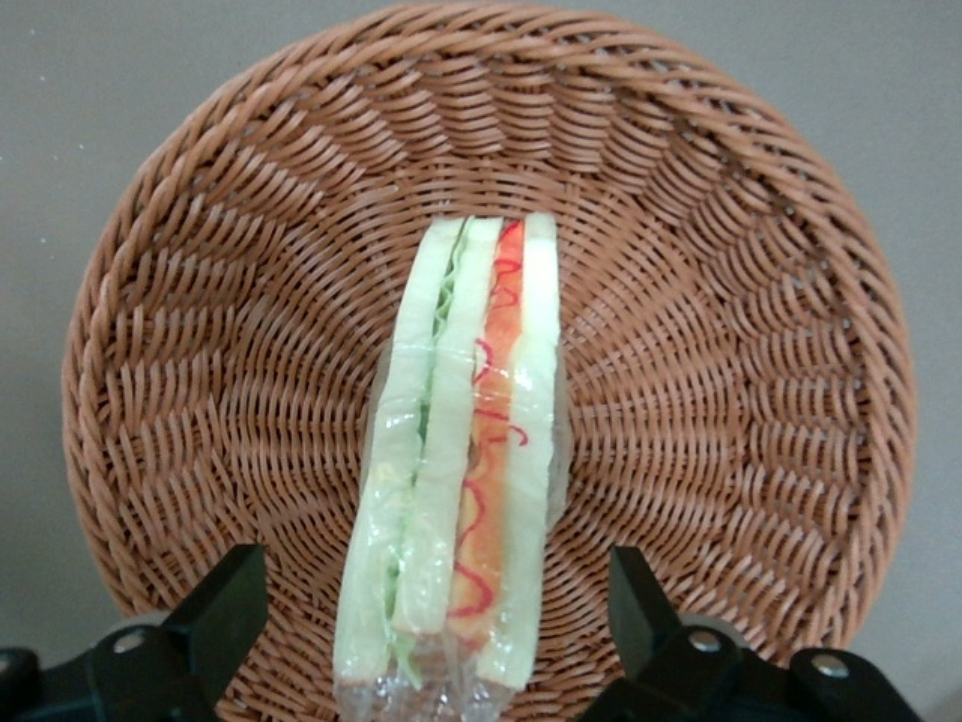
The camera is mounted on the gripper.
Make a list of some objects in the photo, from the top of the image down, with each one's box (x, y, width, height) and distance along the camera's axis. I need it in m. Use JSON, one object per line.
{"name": "brown wicker basket", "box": [63, 5, 852, 714], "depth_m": 0.232}
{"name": "wrapped sandwich", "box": [334, 214, 234, 506], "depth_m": 0.147}

